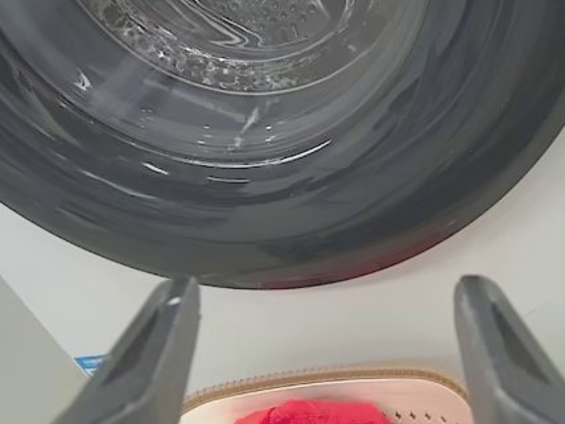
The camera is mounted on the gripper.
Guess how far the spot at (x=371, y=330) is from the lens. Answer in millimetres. 566 mm
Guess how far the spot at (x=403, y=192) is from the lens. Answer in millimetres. 446 mm
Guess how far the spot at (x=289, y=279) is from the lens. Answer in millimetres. 504 mm
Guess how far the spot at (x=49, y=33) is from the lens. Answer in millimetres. 501 mm
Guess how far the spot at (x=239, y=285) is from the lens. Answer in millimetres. 520 mm
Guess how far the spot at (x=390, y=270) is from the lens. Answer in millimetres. 519 mm
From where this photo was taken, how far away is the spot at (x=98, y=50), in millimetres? 513 mm
